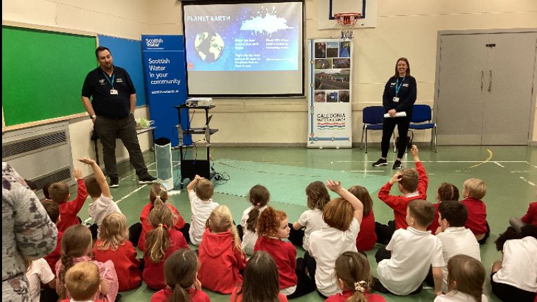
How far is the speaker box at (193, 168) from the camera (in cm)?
517.6
